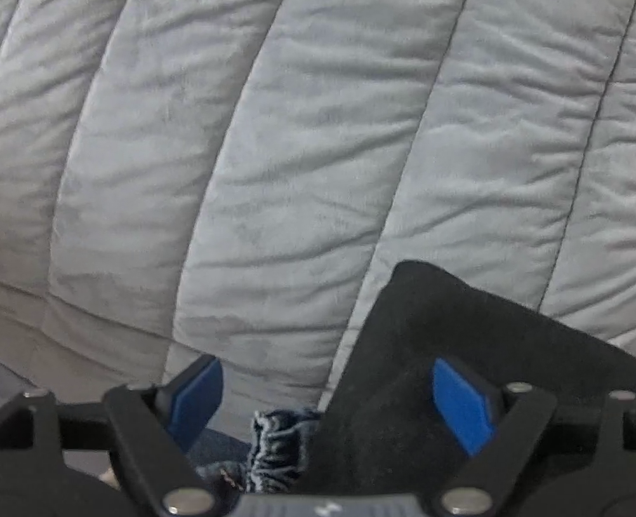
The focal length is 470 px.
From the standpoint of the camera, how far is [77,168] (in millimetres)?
379

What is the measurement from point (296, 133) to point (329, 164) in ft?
0.11

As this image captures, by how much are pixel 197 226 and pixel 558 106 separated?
0.987 feet

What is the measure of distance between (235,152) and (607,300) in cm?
32.1

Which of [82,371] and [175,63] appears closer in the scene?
[175,63]

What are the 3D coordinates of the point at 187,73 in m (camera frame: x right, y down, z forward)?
(-0.107, -0.149, 0.356)

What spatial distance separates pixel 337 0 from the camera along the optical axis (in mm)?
332

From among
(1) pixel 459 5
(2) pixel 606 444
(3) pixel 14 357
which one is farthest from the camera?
(3) pixel 14 357

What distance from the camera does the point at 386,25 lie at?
0.33 meters

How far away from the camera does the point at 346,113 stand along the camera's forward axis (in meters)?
0.35

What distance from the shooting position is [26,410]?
0.270 ft

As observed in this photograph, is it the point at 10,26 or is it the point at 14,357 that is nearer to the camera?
the point at 10,26

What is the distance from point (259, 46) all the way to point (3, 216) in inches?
11.88

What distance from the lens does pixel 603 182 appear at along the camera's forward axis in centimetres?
32.5

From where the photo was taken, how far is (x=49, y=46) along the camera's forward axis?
1.198ft

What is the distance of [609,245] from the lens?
0.33m

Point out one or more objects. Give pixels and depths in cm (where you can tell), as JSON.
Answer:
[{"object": "black garment", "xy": [491, 375]}, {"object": "quilted headboard", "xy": [269, 89], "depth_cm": 35.1}]

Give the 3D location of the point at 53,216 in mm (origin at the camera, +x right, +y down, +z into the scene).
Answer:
(-245, -38, 391)
